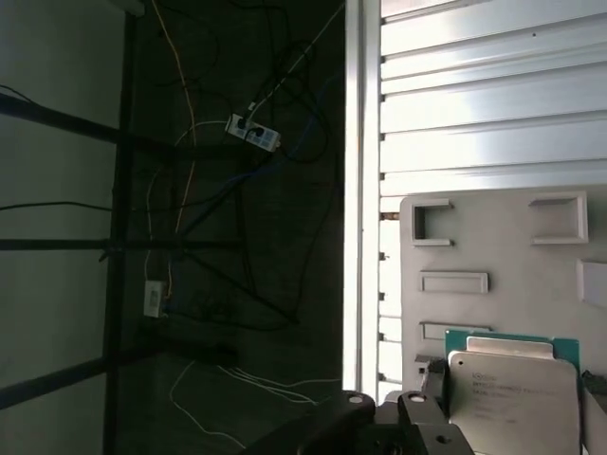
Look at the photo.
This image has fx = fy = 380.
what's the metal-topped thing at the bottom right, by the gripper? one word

cpu

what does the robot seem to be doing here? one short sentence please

it seems to be picking up or placing a cpu at a grey tray.

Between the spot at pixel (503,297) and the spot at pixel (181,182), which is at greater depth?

spot at pixel (181,182)

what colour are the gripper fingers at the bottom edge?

black

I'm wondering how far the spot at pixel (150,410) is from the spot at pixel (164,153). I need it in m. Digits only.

1.00

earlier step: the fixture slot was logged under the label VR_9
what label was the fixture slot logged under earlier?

VR_9

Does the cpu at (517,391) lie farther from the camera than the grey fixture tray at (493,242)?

no

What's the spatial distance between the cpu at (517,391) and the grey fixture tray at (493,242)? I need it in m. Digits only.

0.19

